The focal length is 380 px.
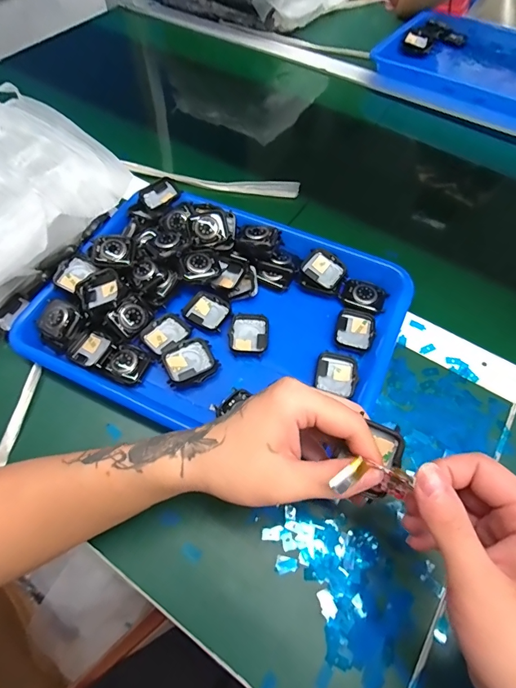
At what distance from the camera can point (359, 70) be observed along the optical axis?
619 millimetres

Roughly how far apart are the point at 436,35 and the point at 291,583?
0.832 metres

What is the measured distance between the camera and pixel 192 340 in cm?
36.4

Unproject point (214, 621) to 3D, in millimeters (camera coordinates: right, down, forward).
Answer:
(-31, 201, 277)

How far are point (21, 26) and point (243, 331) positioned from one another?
4.981 feet

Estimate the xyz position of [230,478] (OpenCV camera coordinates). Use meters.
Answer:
(-0.016, 0.079, 0.224)

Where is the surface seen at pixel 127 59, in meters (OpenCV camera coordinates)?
(-0.283, -0.618, 0.832)

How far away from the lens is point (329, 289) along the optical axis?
1.310 ft

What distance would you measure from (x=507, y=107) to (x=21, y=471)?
2.428 feet

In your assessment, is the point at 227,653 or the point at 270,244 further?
the point at 270,244

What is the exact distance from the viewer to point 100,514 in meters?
0.259

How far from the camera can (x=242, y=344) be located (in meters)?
0.375

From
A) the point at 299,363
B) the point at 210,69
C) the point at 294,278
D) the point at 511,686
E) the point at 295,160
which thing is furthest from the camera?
the point at 295,160

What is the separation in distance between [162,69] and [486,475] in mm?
1004

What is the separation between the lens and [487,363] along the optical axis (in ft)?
1.225

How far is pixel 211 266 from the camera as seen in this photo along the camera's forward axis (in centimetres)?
39.2

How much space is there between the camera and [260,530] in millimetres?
299

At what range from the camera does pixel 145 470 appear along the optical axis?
0.239 metres

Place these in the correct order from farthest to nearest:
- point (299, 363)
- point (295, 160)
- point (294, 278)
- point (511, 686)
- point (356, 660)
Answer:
point (295, 160) → point (294, 278) → point (299, 363) → point (356, 660) → point (511, 686)

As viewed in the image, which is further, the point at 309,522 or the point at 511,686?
the point at 309,522

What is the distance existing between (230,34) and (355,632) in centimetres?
89.0

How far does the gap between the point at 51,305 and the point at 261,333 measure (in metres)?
0.207

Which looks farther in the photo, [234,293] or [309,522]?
[234,293]
